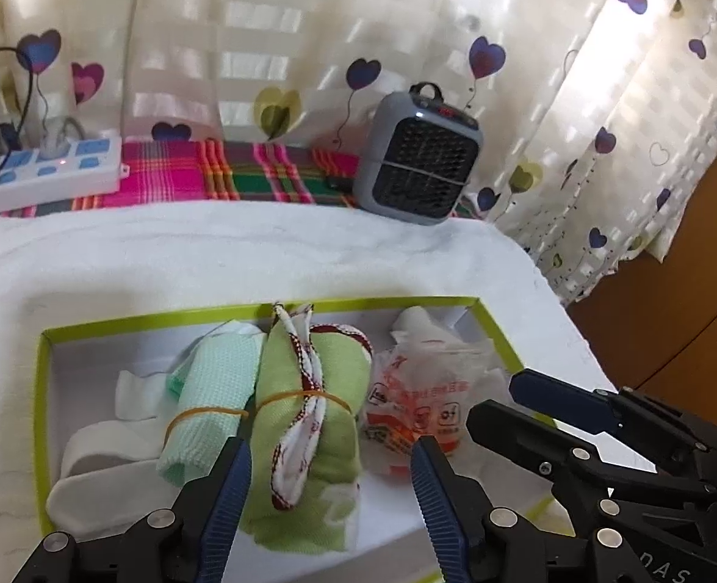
**Question:** What depth would a depth sensor at the camera report for the spot at pixel column 225, row 65? Use centimetres. Use a full sentence.
**Answer:** The camera sees the spot at pixel column 225, row 65 at a depth of 33cm.

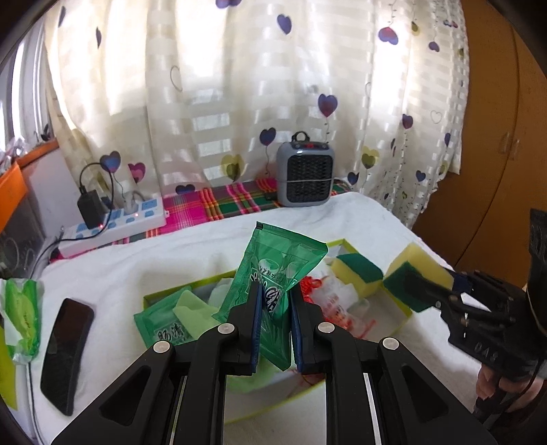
**Question:** What depth would a depth sensor at the camera report for the spot at pixel column 281, row 285? Use centimetres. Use a full sentence.
**Answer:** The camera sees the spot at pixel column 281, row 285 at a depth of 10cm.

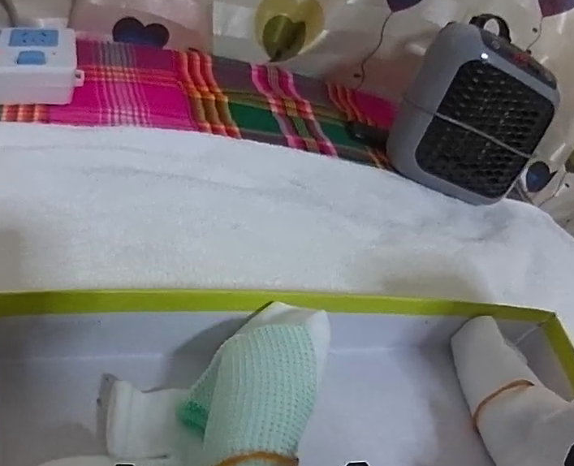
**Question:** What depth would a depth sensor at the camera report for the spot at pixel column 393, row 333? Use centimetres. Use a full sentence.
**Answer:** The camera sees the spot at pixel column 393, row 333 at a depth of 21cm.

